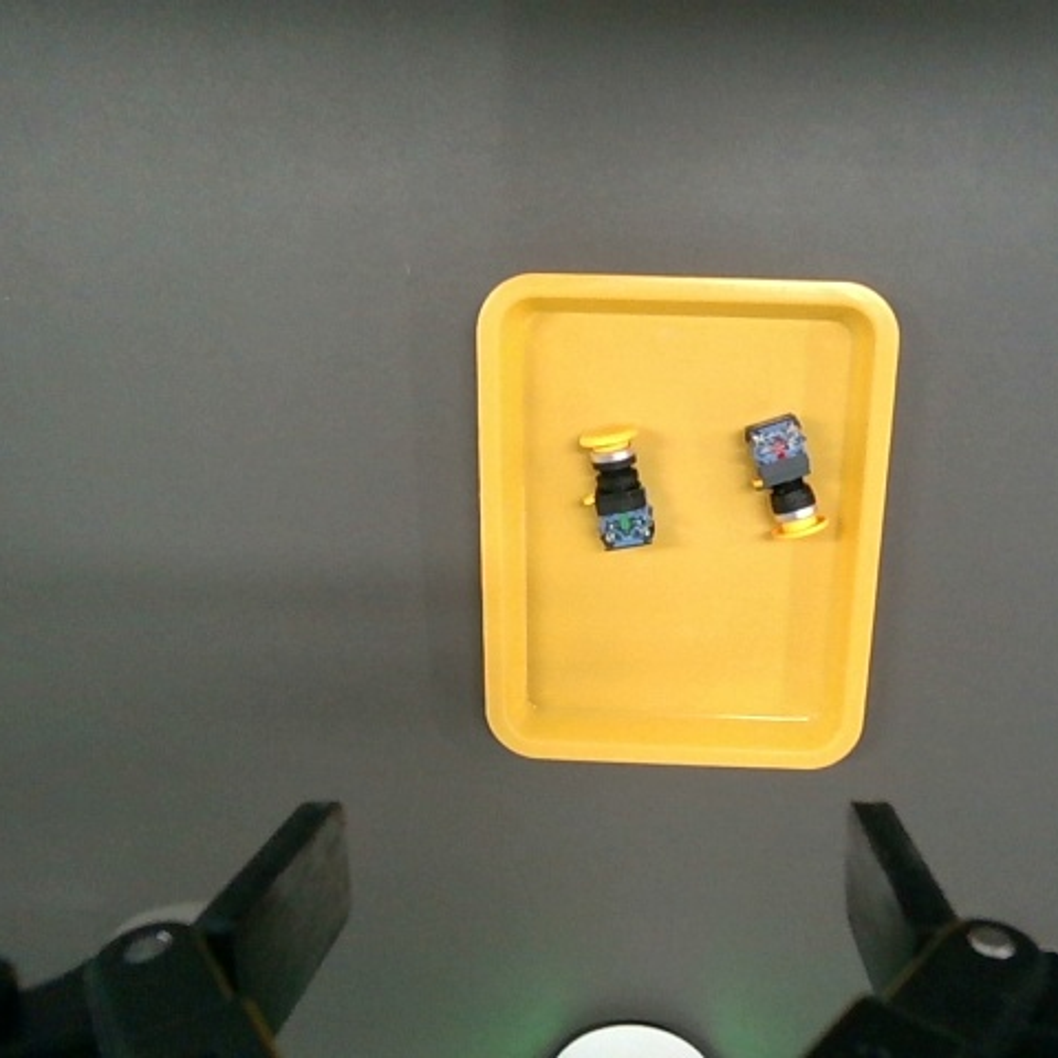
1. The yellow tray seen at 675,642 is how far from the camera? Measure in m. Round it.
Looks like 0.62 m.
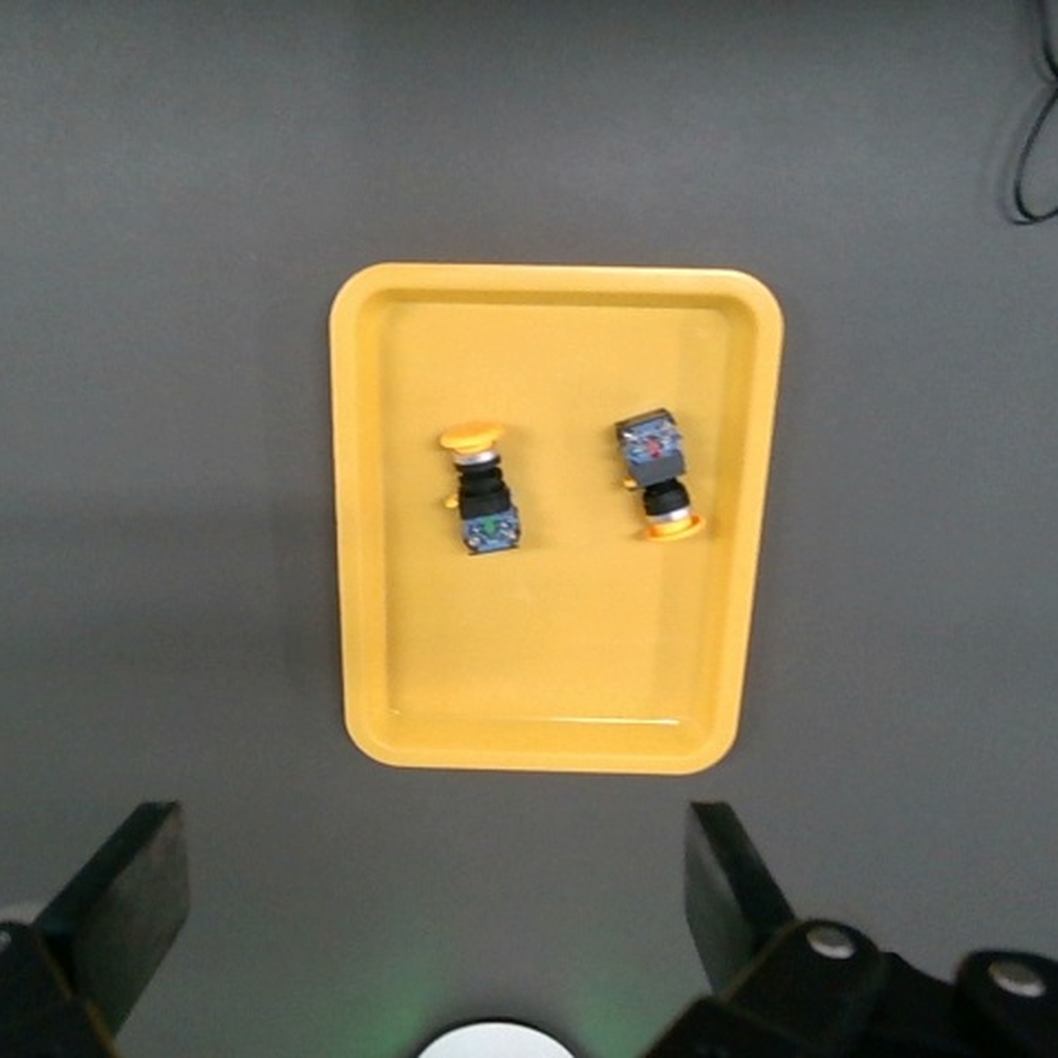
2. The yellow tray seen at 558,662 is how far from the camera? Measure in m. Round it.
Looks like 0.60 m.
